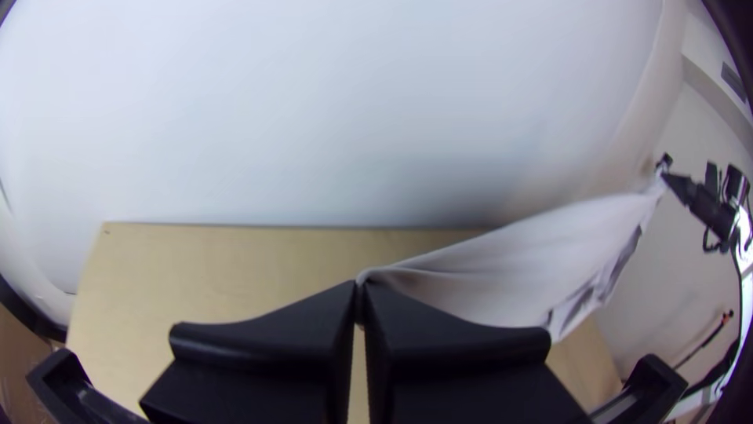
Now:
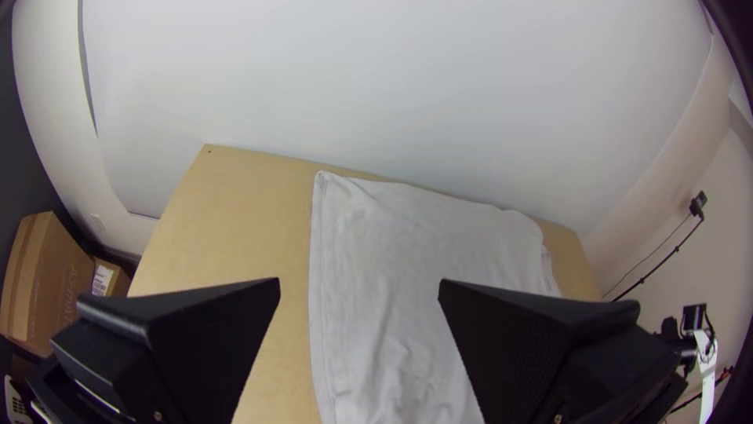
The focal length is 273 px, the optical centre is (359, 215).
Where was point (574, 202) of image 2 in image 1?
[533, 199]
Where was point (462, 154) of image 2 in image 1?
[392, 181]
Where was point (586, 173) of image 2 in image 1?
[544, 168]
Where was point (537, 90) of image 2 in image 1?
[476, 85]
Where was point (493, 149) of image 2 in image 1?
[430, 167]
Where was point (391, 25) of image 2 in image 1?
[268, 38]
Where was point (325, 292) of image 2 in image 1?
hidden
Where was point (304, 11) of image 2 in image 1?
[160, 46]
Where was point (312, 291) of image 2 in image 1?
hidden
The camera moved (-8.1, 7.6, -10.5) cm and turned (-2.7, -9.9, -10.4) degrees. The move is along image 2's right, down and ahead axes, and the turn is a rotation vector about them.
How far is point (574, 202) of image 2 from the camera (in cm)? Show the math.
In image 1: (533, 199)
Lens distortion: too large to triangulate
Depth by eye ≈ 73.6 cm
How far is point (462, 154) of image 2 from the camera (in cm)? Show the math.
In image 1: (392, 181)
Lens distortion: too large to triangulate
Depth by eye ≈ 61.0 cm
